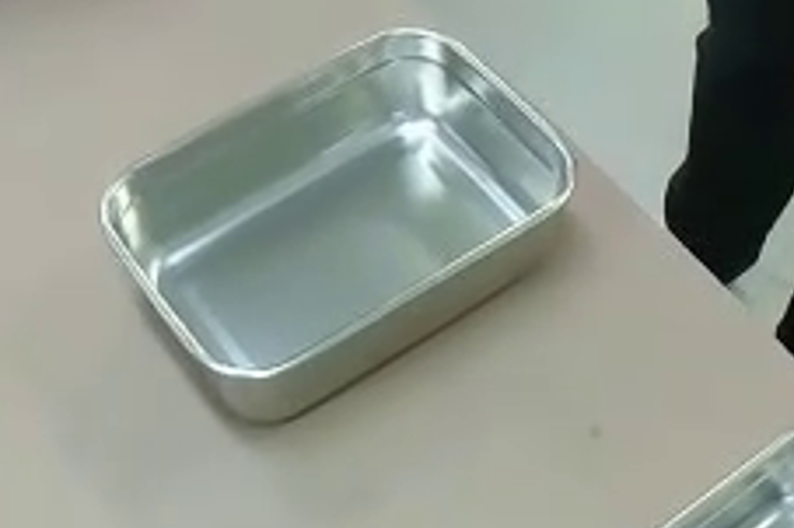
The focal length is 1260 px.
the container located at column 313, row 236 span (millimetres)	189
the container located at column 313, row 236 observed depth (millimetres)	579
